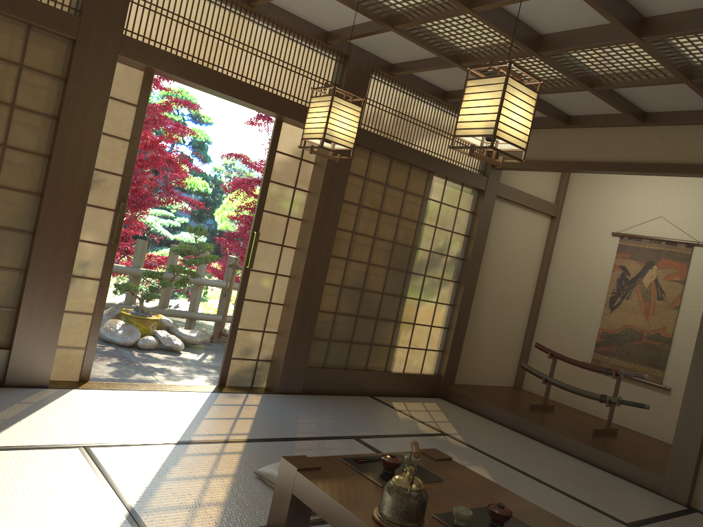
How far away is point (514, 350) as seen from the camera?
7.23 metres

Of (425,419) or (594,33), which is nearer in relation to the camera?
(594,33)

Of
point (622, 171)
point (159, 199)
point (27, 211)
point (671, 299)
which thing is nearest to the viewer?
point (27, 211)

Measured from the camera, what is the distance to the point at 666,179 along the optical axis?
6382 millimetres

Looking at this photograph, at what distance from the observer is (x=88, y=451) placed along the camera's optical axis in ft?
10.3

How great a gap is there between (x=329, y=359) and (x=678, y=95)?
11.7 ft

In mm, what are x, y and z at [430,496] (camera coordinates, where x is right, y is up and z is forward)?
(338, -1001, 2615)

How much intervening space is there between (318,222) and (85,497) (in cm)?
296

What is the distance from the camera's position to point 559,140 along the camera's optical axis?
5863mm

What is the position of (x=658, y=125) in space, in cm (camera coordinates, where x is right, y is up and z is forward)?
(259, 116, 514)

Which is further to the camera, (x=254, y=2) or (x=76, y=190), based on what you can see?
(x=254, y=2)

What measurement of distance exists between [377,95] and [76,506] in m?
4.06

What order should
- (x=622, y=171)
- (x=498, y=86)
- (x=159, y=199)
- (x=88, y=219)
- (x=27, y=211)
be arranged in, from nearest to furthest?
(x=498, y=86) → (x=27, y=211) → (x=88, y=219) → (x=622, y=171) → (x=159, y=199)

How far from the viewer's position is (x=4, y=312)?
386 centimetres

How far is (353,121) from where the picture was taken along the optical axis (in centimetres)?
340

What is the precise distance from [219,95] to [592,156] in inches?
133

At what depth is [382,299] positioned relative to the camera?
19.1 feet

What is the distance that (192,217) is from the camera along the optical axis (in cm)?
1103

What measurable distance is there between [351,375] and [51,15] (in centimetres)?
370

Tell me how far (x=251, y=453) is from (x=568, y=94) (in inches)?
152

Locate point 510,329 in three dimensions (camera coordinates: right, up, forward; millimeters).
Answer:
(1857, -766, 7113)

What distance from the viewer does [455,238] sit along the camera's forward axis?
6.33m

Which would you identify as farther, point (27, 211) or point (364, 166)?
point (364, 166)
